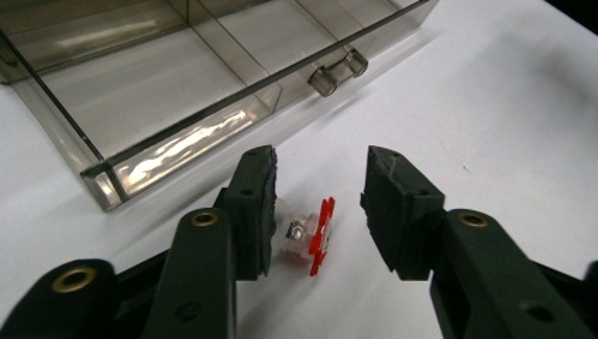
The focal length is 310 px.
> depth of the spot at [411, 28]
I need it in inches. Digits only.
8.2
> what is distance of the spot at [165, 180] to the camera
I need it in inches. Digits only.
4.6
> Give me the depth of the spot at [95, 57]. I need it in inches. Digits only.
5.2
